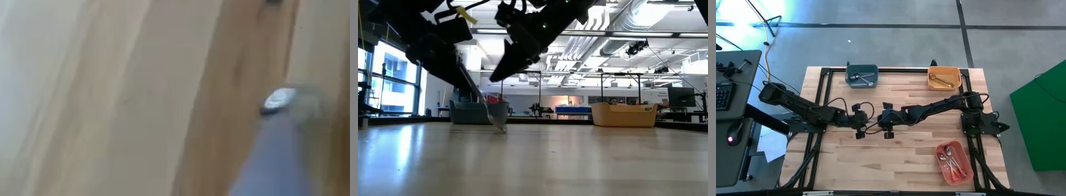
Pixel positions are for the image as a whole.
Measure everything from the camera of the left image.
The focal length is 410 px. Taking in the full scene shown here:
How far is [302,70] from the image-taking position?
20.6 cm

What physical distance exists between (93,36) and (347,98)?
149mm

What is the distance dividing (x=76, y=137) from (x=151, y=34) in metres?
0.07

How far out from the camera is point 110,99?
228 millimetres

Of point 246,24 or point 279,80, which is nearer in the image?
point 279,80

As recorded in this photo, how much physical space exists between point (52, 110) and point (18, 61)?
4.4 cm

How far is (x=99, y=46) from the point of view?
9.73 inches

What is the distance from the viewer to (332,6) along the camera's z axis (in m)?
0.22

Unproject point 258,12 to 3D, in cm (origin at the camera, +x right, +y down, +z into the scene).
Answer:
(4.7, -4.8, 23.0)

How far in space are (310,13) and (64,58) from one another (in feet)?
0.47

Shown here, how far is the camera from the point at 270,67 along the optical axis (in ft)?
0.69

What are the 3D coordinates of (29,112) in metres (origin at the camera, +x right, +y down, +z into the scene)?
(-0.079, 0.008, 0.238)

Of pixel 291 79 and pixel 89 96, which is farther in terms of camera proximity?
pixel 89 96

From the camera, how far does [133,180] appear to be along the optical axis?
0.665 ft

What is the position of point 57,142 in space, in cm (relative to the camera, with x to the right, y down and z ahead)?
(-6.1, 2.4, 22.4)

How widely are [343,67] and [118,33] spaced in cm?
12.8

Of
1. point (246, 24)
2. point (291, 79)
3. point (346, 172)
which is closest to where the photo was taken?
point (346, 172)

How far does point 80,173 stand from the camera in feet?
0.70

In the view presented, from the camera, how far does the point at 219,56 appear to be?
22.3 cm

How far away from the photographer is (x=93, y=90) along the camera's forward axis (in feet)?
0.77

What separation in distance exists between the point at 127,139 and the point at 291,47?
0.10 m

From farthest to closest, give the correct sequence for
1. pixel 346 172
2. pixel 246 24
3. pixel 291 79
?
pixel 246 24
pixel 291 79
pixel 346 172

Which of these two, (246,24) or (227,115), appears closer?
(227,115)
